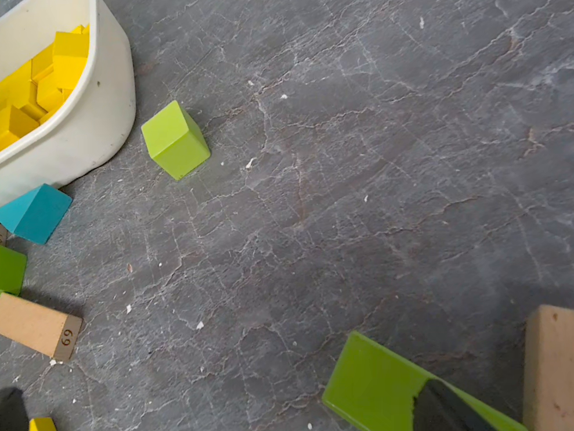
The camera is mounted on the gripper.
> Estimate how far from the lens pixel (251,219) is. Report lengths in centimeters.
Approximately 22.9 cm.
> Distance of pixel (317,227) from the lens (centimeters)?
Looks like 21.6 cm.
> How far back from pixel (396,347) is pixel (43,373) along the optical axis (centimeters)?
About 5.1 cm further away.
